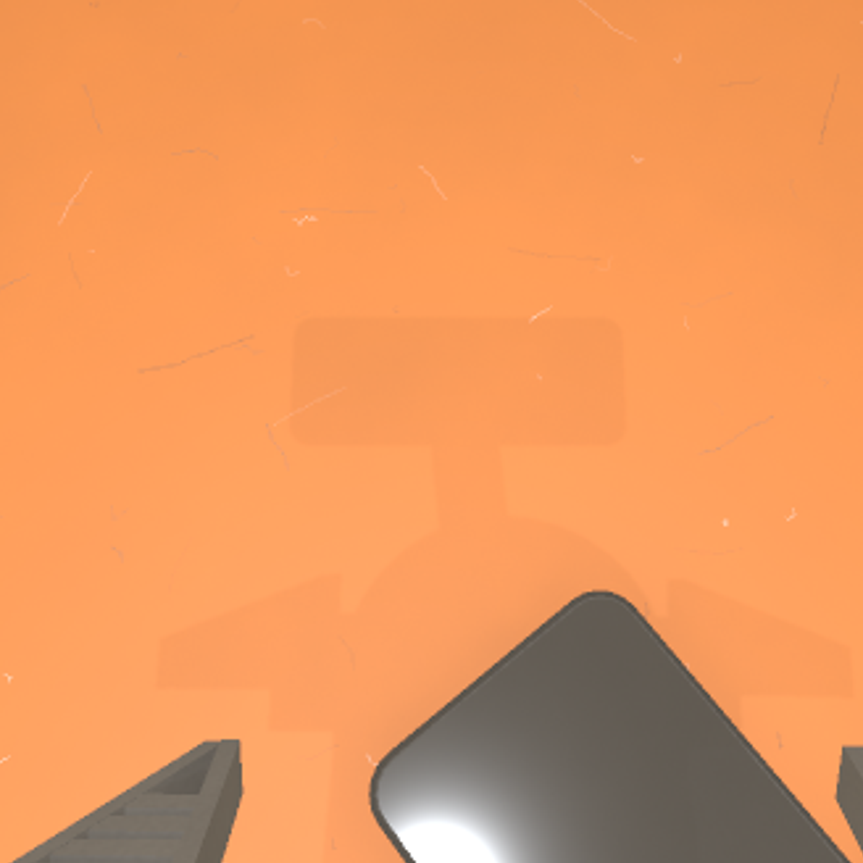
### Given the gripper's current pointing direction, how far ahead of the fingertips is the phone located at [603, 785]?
About 8.1 cm

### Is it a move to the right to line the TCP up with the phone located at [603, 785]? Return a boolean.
True

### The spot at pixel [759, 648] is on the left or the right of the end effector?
Right

